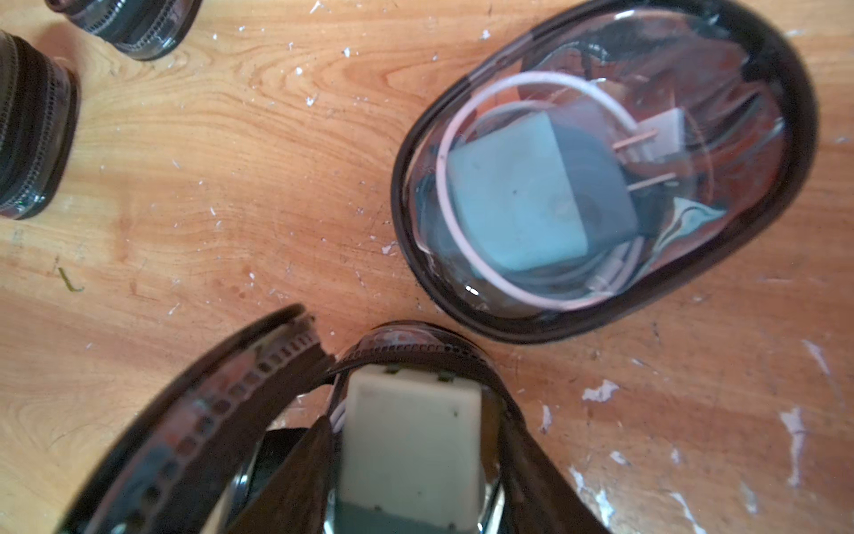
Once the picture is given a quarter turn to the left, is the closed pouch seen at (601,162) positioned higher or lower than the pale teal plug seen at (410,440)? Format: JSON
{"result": "higher"}
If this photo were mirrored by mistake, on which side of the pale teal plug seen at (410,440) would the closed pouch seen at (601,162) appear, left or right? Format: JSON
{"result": "left"}
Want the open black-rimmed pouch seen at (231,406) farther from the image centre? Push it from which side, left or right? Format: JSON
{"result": "right"}
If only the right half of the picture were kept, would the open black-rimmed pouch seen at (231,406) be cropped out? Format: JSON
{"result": "yes"}
